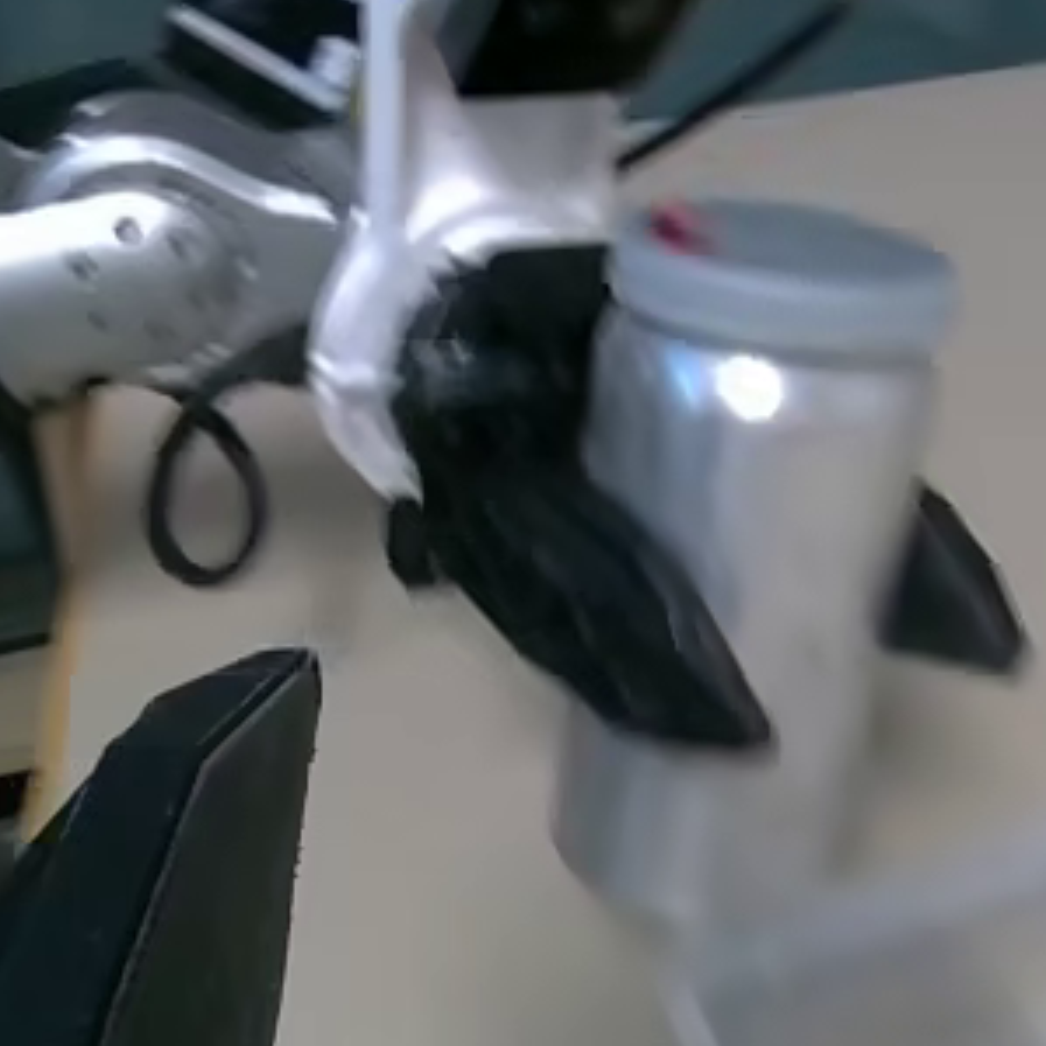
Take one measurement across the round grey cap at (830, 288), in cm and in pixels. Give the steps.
Real size: about 4.8 cm
Opposite edges: (613, 248), (953, 311)
Size in pixels = sqrt((953 - 613)^2 + (311 - 248)^2) = 346 px
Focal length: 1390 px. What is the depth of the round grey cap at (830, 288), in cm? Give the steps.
Depth = focal length * real size / size in pixels = 1390 * 4.8 / 346 = 19.3 cm
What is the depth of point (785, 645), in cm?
20.5
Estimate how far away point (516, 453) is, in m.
0.219
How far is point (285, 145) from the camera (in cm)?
27.8
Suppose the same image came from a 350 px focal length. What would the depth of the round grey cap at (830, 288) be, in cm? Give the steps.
Depth = focal length * real size / size in pixels = 350 * 4.8 / 346 = 4.9 cm
